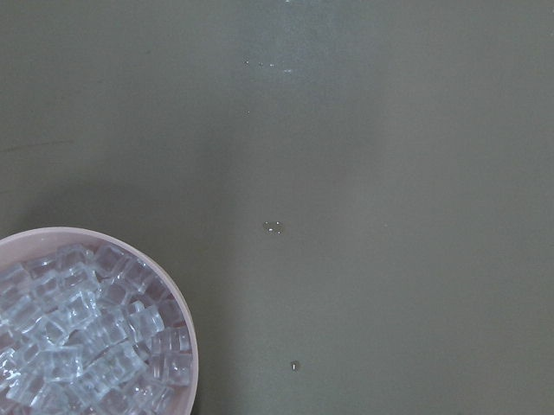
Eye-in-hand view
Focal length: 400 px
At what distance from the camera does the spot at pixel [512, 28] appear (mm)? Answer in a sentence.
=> The depth is 404 mm.
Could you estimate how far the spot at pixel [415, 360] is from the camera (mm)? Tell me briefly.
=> 387 mm, roughly.
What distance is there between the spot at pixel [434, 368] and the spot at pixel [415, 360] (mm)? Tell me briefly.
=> Around 20 mm, point to point.
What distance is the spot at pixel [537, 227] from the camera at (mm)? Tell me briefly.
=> Roughly 395 mm.
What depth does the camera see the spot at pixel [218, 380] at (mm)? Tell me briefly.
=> Somewhere near 381 mm.
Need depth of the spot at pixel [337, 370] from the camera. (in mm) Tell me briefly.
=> 384 mm, roughly.
